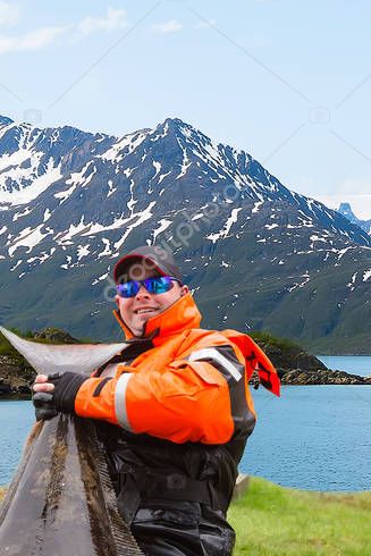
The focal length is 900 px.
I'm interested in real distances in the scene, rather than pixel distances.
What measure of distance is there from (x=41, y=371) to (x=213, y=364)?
2.89ft

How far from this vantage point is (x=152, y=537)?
13.9 ft

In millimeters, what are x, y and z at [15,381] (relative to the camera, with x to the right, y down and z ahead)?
(-11934, 7323, 62306)

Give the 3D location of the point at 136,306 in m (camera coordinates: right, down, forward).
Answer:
(-0.26, 0.16, 4.71)

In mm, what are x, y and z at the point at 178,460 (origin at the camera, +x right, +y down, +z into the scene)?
(-34, 874, 4299)

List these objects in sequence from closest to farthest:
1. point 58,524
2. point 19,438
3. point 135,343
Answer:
point 58,524, point 135,343, point 19,438

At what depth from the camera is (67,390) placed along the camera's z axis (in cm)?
420

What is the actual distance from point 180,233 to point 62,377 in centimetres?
714

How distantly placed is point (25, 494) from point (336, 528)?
46.2 ft

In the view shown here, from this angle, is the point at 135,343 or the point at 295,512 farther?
the point at 295,512

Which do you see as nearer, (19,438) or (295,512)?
(295,512)

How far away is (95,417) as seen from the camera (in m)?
4.12

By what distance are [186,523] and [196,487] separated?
0.18 meters

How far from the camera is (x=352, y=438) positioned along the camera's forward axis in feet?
204

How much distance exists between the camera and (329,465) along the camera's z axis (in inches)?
1811

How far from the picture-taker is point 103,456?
4290 mm

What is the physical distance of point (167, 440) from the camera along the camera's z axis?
428 centimetres

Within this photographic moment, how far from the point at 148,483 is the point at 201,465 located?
27 cm

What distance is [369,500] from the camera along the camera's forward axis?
2448 centimetres

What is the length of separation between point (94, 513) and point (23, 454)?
468 mm

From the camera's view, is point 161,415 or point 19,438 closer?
point 161,415

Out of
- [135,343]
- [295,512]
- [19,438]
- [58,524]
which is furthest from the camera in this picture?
[19,438]

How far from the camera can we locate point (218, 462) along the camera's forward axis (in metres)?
4.36
